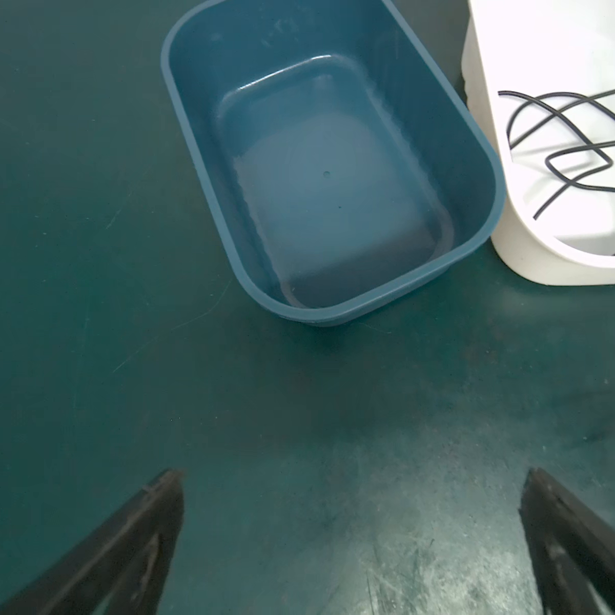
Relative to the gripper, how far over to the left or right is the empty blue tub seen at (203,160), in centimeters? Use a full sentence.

To be in line with the empty blue tub seen at (203,160), the fingertips should slide 8.8 centimeters to the left.

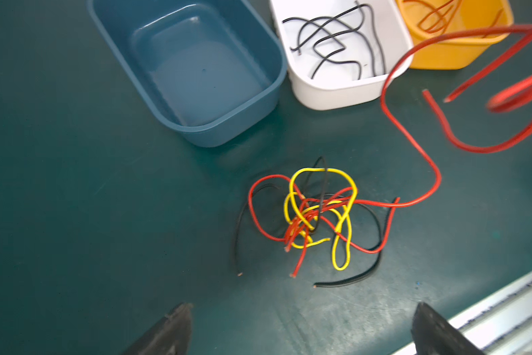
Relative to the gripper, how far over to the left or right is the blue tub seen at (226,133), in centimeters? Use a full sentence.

To be in line with the blue tub seen at (226,133), the fingertips should slide 8.6 centimeters to the left.

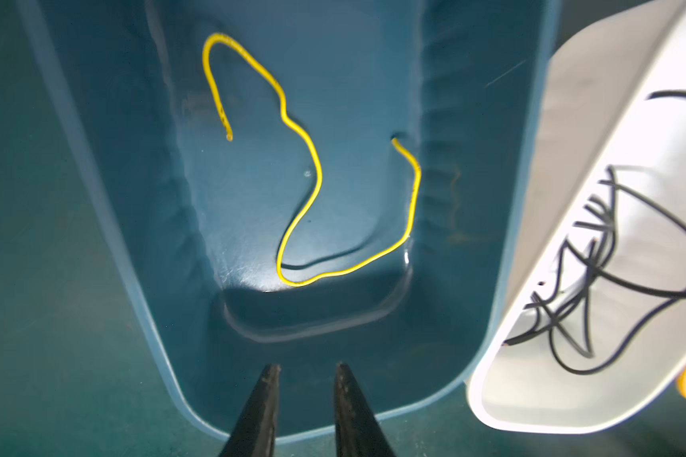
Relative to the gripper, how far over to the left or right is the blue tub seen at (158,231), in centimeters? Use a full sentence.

To be in line with the blue tub seen at (158,231), the fingertips should slide 6.5 centimeters to the left.

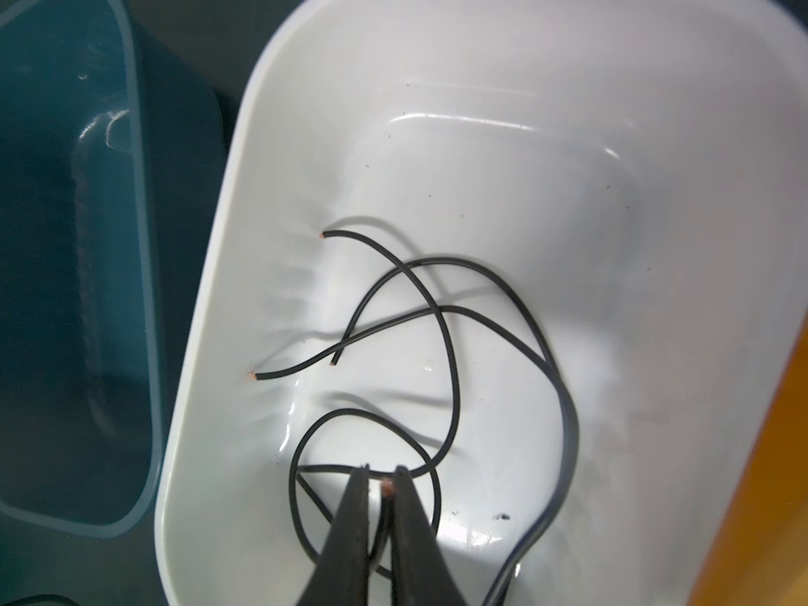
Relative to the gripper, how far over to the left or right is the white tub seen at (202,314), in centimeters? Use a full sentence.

To be in line with the white tub seen at (202,314), the fingertips should slide 6.6 centimeters to the left.

